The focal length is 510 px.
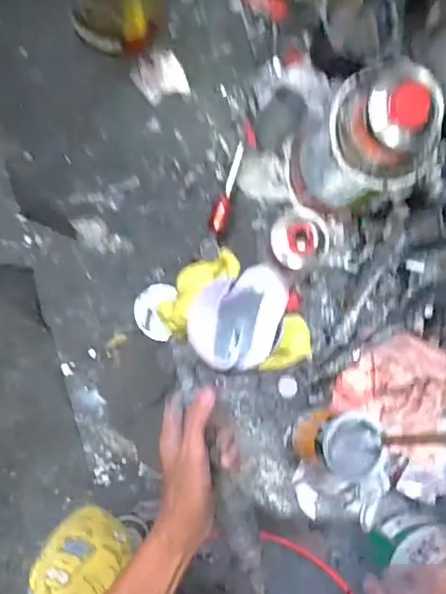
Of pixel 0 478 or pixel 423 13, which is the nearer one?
pixel 0 478

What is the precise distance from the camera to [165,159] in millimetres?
957

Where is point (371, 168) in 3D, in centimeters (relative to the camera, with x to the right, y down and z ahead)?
(21.3, -18.1, 79.1)

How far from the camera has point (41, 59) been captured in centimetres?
93.4

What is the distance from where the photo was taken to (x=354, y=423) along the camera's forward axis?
2.779 ft

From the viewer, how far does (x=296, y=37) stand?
1035 millimetres

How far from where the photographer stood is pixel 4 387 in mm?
846

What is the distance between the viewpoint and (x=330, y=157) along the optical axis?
0.80 m

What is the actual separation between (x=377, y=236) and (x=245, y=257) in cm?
24.1

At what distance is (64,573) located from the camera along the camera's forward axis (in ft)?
1.36

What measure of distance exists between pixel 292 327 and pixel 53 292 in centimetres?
43.4

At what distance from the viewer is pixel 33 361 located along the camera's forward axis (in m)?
0.86

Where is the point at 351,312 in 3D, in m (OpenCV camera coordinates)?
(0.226, 0.034, 0.929)

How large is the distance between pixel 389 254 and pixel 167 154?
0.43 meters

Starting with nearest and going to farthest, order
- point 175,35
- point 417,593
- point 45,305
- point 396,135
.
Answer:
point 417,593, point 396,135, point 45,305, point 175,35

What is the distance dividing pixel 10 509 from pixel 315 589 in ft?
1.84

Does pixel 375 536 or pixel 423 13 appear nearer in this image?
pixel 375 536

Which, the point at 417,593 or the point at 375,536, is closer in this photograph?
the point at 417,593

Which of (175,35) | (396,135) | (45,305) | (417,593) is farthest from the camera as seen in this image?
(175,35)

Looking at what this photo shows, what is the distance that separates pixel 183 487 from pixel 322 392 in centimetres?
57.9

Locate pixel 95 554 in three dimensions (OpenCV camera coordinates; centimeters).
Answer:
(-11.7, 23.8, 43.1)

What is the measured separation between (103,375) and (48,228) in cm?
27.8

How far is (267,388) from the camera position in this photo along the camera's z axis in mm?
928
